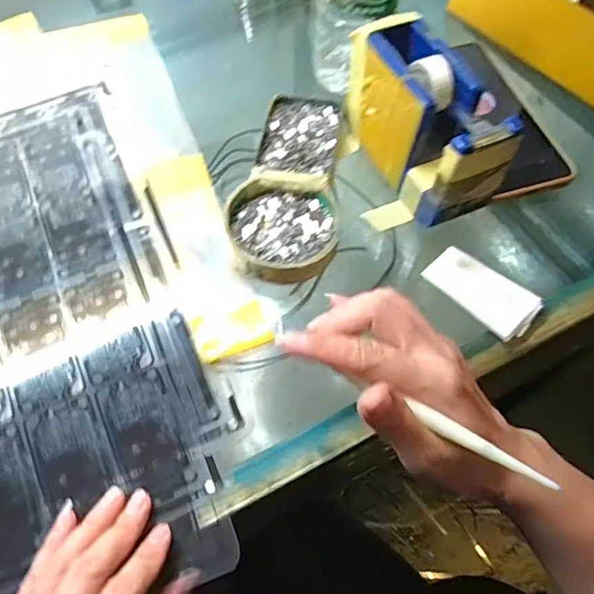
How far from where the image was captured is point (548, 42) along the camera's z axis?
459mm

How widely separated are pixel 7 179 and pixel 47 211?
52 mm

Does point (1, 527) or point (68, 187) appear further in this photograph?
point (68, 187)

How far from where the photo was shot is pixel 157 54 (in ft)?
1.495

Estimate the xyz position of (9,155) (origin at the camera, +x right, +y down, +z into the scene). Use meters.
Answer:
(-0.232, -0.113, 0.390)

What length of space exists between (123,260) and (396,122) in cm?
21.1

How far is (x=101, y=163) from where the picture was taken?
0.387 meters

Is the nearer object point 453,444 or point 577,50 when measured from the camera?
point 453,444

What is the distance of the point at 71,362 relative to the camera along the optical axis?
0.988 ft

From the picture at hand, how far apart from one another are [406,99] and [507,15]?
20.9 centimetres

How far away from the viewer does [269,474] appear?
11.41 inches

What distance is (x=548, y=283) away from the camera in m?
0.572

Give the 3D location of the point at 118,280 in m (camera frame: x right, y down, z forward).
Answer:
(-0.121, -0.011, 0.330)

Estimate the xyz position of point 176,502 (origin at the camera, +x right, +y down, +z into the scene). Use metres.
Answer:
(-0.068, 0.117, 0.276)

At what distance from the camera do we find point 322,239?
1.177 ft

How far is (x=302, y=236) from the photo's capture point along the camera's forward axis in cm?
36.1

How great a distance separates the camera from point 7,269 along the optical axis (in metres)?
0.334

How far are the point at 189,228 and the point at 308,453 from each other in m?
0.174

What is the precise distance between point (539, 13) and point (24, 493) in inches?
21.00

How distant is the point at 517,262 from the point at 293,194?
32.4cm

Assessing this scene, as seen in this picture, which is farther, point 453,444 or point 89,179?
point 89,179

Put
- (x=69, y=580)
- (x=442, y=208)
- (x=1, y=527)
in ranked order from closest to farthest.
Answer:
1. (x=69, y=580)
2. (x=1, y=527)
3. (x=442, y=208)

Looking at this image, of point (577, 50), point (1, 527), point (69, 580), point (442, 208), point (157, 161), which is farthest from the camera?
point (577, 50)
